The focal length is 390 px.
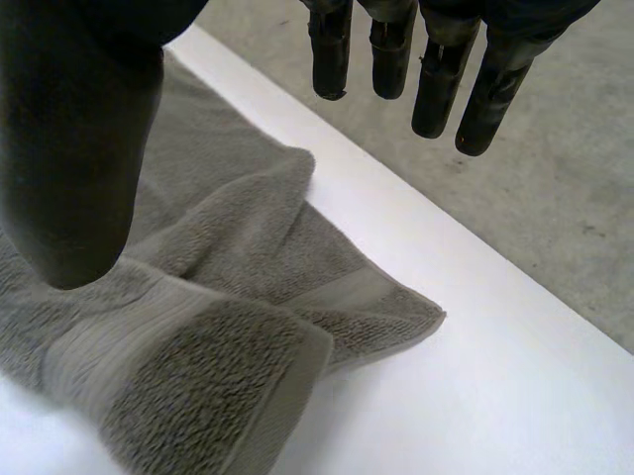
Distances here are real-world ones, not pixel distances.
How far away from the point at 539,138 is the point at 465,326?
0.295 m

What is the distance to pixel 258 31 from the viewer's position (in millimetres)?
764

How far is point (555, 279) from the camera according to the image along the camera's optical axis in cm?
58.3

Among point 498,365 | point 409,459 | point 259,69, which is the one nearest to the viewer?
point 409,459

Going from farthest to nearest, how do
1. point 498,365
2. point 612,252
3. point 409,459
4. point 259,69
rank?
point 259,69 → point 612,252 → point 498,365 → point 409,459

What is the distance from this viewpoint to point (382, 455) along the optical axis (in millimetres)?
330

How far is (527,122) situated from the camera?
0.554 m

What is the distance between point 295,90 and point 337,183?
28.5cm

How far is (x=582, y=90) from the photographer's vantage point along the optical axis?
51.0 centimetres

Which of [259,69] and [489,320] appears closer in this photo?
[489,320]

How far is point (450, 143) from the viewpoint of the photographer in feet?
2.031

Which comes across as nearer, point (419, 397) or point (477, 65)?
point (419, 397)

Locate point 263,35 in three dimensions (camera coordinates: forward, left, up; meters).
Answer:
(0.759, 0.099, 0.390)

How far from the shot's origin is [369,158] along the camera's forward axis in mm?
671

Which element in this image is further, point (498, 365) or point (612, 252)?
point (612, 252)

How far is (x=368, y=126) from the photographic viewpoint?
0.687m

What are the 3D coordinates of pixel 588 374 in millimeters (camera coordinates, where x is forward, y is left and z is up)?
(486, -346, -177)

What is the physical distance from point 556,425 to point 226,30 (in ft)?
2.828

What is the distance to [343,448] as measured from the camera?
323 millimetres

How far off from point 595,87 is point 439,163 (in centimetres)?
22.3

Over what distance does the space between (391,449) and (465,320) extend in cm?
19.8

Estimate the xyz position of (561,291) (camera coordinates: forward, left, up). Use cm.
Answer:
(58.3, -37.3, -8.6)

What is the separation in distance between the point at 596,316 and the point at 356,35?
0.580m
